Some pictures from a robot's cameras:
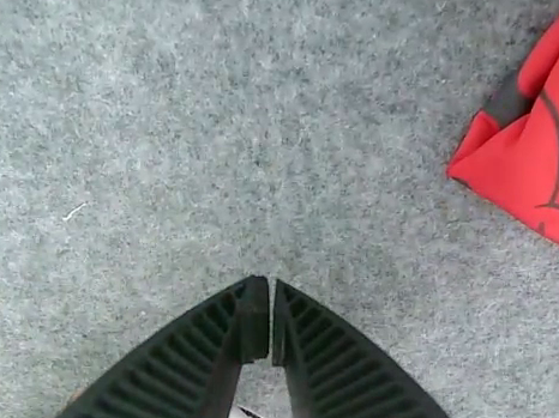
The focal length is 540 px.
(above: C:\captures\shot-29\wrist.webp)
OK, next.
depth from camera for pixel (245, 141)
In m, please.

approx. 0.210 m

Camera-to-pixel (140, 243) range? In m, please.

approx. 0.231 m

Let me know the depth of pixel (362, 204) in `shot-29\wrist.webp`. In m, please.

approx. 0.217 m

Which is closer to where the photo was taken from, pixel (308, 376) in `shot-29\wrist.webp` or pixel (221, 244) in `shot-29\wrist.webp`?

pixel (308, 376) in `shot-29\wrist.webp`

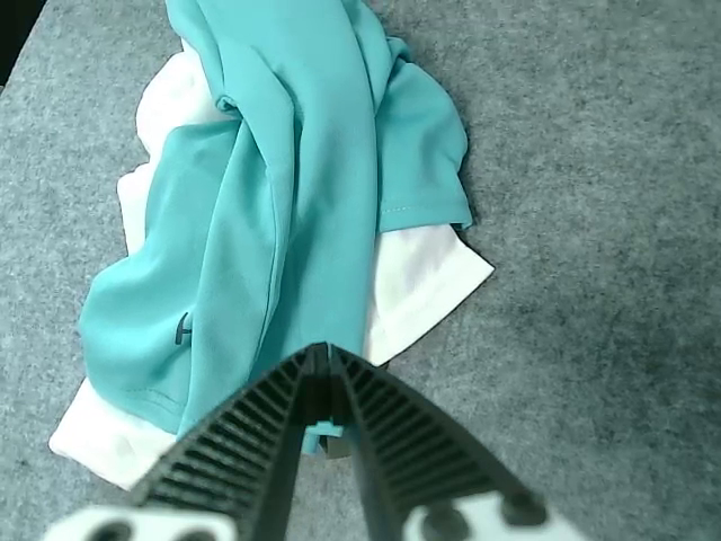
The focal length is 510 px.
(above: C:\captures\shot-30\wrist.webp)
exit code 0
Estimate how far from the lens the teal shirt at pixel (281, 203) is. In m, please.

approx. 0.226 m

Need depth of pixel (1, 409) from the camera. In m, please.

approx. 0.320 m

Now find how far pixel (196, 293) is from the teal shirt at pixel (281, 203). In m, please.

approx. 0.060 m

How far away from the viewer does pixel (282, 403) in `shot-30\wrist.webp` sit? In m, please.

approx. 0.108 m

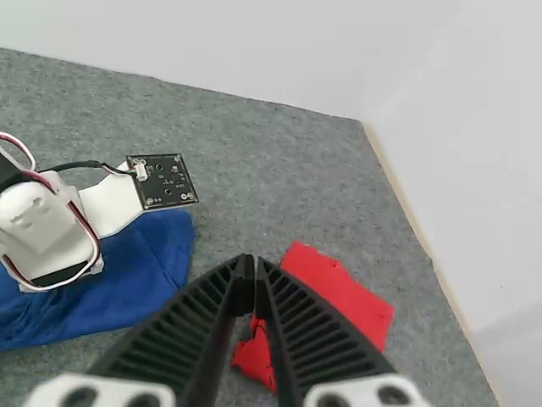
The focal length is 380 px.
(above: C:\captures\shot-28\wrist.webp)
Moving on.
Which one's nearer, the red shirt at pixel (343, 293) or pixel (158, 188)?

pixel (158, 188)

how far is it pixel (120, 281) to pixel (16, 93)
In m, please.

approx. 0.258 m

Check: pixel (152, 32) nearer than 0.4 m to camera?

no

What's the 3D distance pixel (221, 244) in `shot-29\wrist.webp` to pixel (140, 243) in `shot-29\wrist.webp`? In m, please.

approx. 0.034 m

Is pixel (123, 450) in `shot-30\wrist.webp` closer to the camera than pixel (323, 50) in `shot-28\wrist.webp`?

yes

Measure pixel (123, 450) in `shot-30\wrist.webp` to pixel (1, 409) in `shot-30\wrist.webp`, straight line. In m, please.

approx. 0.118 m

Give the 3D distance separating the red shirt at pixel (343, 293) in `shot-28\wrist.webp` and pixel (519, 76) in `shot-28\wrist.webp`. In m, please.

approx. 0.326 m

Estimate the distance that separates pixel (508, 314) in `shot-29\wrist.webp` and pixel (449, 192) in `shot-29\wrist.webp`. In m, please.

approx. 0.066 m

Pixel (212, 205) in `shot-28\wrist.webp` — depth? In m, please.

approx. 0.454 m

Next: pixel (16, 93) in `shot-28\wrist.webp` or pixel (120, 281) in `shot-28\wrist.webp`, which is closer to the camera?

pixel (120, 281) in `shot-28\wrist.webp`

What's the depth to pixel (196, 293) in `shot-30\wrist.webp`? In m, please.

approx. 0.239 m

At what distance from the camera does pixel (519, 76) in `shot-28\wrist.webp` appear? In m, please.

approx. 0.448 m

